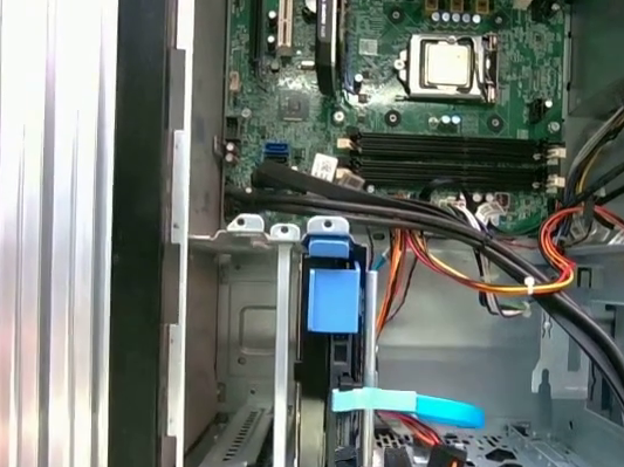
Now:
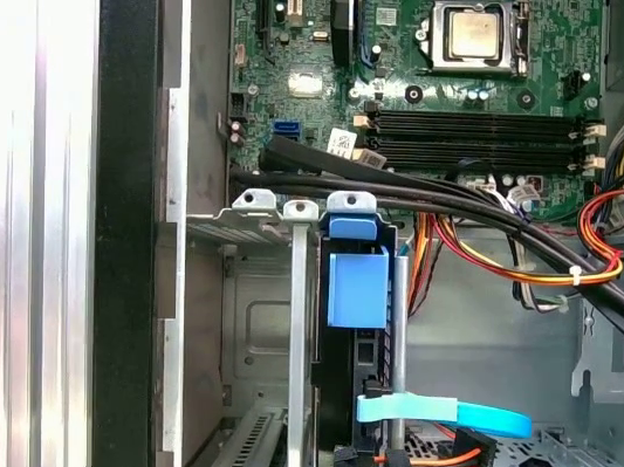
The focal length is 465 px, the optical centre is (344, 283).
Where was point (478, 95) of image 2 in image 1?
[451, 119]
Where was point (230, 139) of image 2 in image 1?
[225, 159]
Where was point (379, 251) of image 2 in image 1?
[353, 266]
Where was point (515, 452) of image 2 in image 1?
[483, 444]
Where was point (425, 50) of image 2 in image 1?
[403, 78]
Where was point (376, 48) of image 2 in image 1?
[358, 76]
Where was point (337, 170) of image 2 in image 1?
[320, 191]
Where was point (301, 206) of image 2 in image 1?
[285, 229]
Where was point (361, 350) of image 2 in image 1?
[336, 351]
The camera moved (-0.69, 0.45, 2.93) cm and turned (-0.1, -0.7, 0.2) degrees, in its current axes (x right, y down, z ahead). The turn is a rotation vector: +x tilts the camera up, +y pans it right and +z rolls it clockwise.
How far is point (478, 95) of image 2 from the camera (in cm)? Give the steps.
Same point in image 1: (451, 119)
Lens distortion: small
With the camera's turn undone = (451, 119) rotated by (0.1, 0.7, -0.2) degrees = (456, 117)
Disparity in x = 456 - 478 = -22 px
Pixels from centre = 456 - 344 = 112 px
Depth = (focal length × move right - pixels from centre × move ahead) / disparity = (465 × (-0.69) - 112 × 2.93) / (-22) = (-320.85 - 328.16) / (-22) = -649.01 / (-22) = 29.5 cm
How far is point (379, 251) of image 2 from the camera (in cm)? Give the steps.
Same point in image 1: (353, 266)
Lens distortion: small
With the camera's turn undone = (353, 266) rotated by (0.1, 0.7, -0.2) degrees = (359, 265)
Disparity in x = 359 - 379 = -20 px
Pixels from centre = 359 - 344 = 15 px
Depth = (focal length × move right - pixels from centre × move ahead) / disparity = (465 × (-0.69) - 15 × 2.93) / (-20) = (-320.85 - 43.95) / (-20) = -364.8 / (-20) = 18.2 cm
